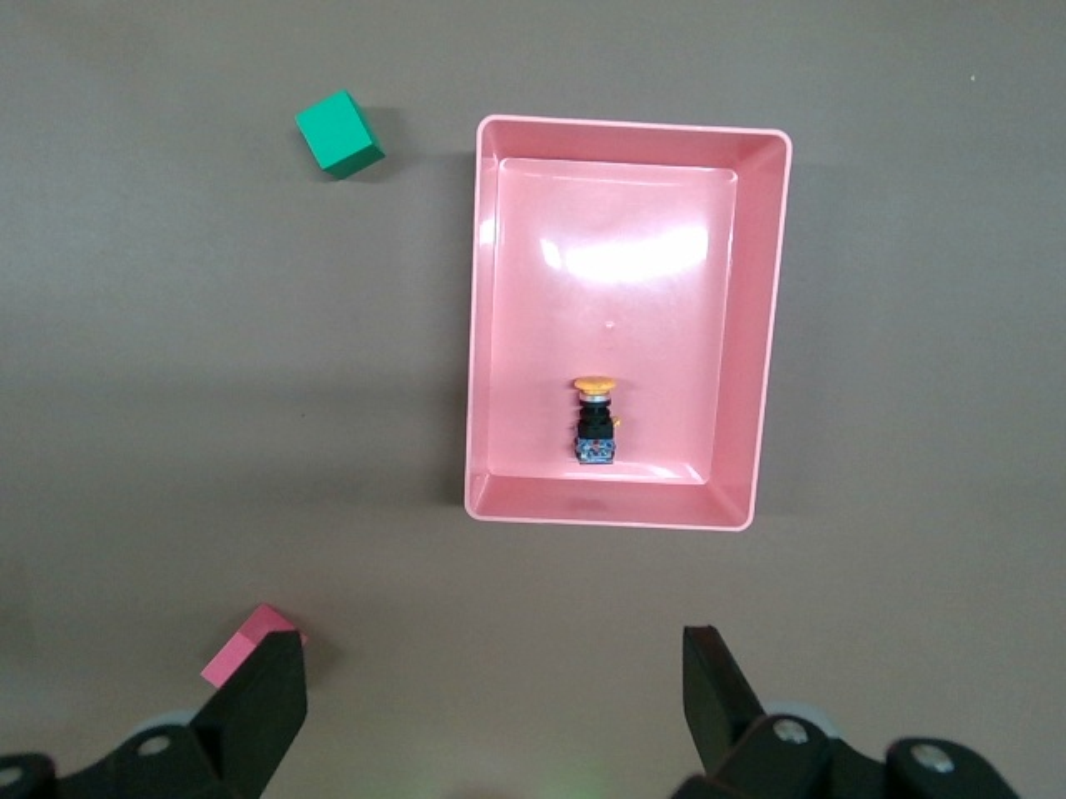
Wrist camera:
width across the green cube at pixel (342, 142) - 5.1cm.
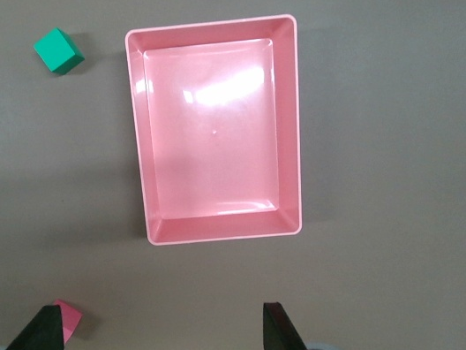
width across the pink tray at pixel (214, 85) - 24.5cm.
